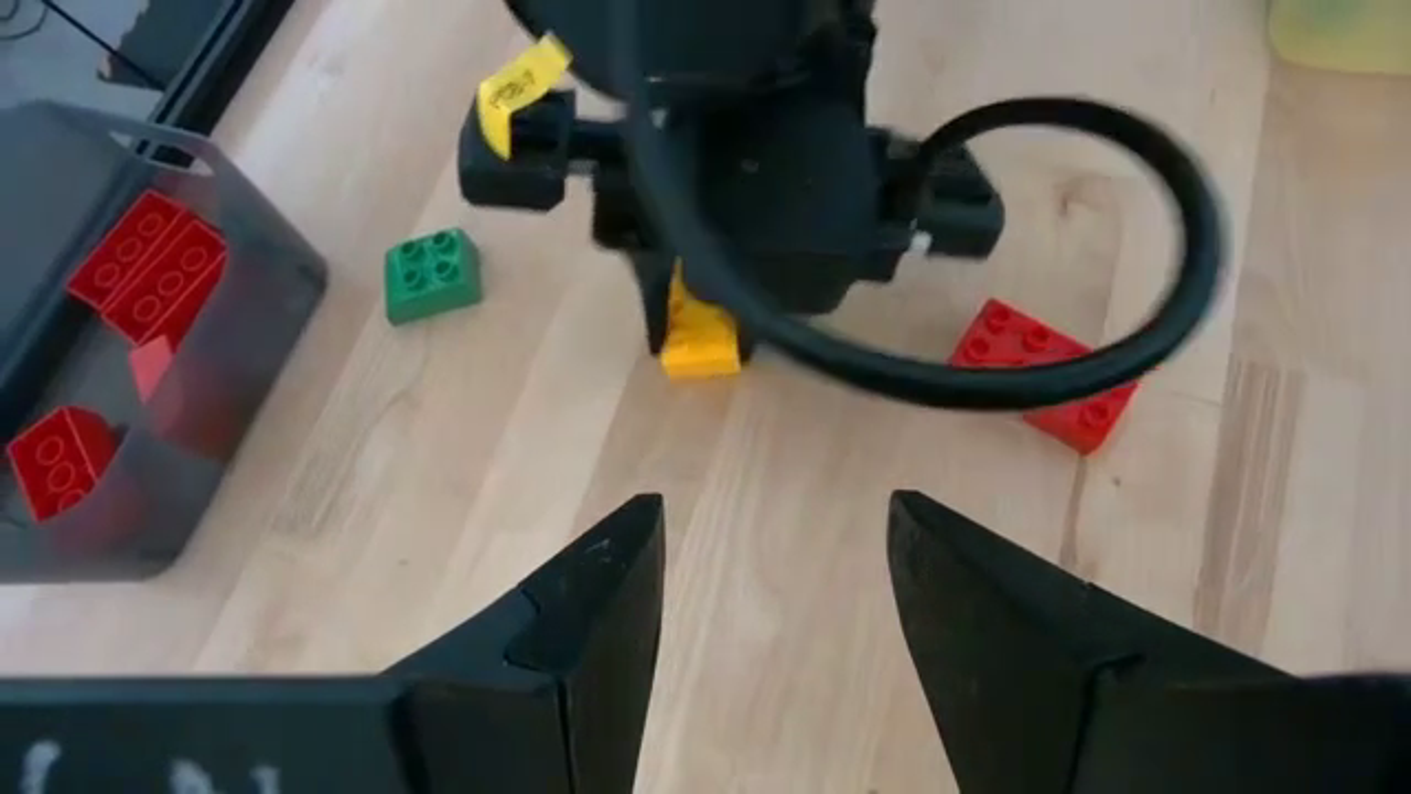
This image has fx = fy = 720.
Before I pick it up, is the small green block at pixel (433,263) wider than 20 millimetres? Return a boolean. true
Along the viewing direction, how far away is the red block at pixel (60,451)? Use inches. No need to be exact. It's roughly 13 inches from the lens.
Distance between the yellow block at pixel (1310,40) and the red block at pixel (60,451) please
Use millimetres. Looks like 585 millimetres.
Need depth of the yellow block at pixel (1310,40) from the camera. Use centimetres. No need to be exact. 31 centimetres, roughly.
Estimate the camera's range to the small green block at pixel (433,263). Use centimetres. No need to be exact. Somewhere near 33 centimetres.
